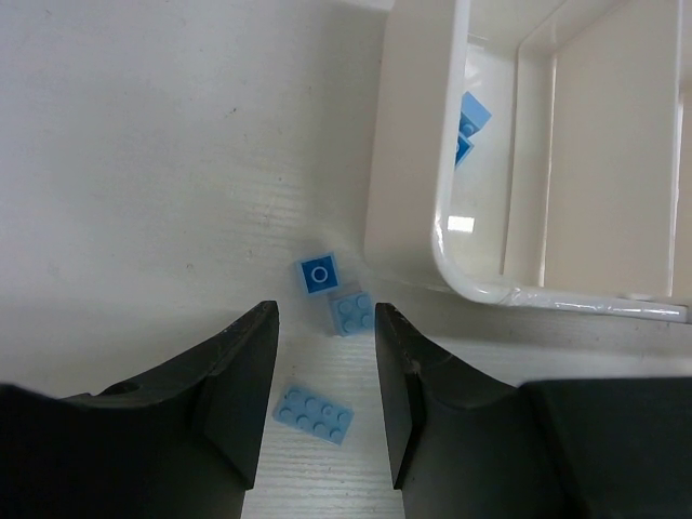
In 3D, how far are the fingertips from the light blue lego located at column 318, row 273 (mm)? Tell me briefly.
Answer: About 31mm straight-line.
